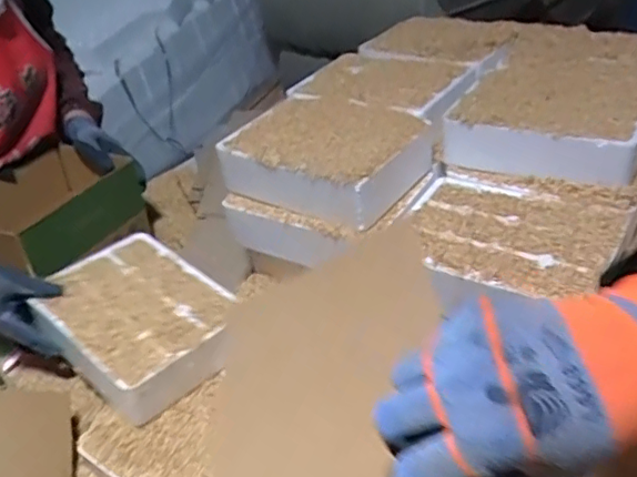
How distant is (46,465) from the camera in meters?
0.68

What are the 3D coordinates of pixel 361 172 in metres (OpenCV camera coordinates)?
(0.050, -0.077, 0.720)

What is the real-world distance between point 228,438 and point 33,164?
777mm

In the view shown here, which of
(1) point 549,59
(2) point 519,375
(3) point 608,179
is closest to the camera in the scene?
(2) point 519,375

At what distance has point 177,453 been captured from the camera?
69.0cm

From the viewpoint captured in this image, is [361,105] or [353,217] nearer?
[353,217]

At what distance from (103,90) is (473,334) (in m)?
1.72

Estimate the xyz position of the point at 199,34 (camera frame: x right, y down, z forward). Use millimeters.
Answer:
(-374, -638, 1940)

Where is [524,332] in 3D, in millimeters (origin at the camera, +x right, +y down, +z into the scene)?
(92, 42, 276)

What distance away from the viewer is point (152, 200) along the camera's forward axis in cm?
124.6

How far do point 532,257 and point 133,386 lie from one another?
462mm

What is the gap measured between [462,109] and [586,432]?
2.015 ft

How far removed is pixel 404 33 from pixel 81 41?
1103 mm

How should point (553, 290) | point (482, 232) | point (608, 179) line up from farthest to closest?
point (608, 179) → point (482, 232) → point (553, 290)

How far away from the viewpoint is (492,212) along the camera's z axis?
0.76m

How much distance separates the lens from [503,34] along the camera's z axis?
97.7 cm

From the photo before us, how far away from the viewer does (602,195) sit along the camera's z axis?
746mm

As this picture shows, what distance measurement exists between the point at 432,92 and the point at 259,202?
0.968ft

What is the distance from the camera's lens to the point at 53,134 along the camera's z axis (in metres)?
1.09

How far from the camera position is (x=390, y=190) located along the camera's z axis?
78.4cm

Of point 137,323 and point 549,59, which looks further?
point 549,59

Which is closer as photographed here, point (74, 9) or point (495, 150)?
point (495, 150)

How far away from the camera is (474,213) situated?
29.97 inches
